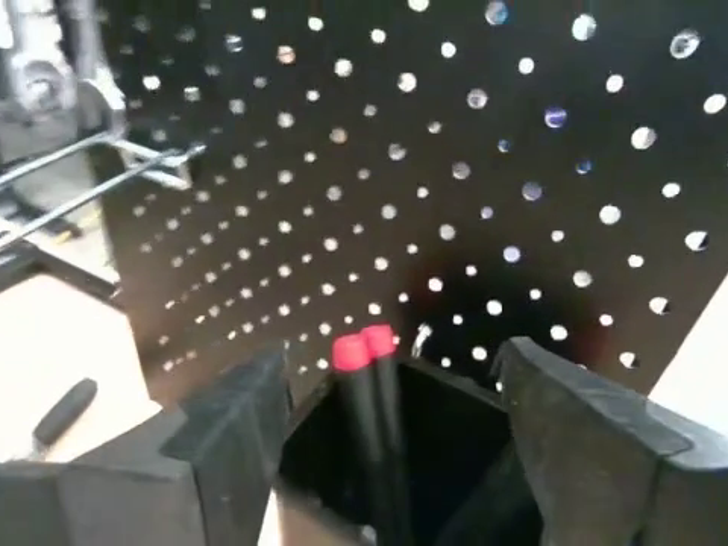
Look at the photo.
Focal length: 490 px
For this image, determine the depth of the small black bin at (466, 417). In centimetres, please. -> Maybe 21.3 centimetres.
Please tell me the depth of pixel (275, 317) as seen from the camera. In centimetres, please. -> Pixel (275, 317) sits about 27.0 centimetres away.
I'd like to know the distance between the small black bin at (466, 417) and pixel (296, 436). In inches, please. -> I get 3.0 inches.
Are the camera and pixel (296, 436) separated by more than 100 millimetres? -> Yep.
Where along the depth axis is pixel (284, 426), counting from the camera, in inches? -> Somewhere near 3.9 inches.
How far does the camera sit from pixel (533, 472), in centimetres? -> Roughly 8.9 centimetres.
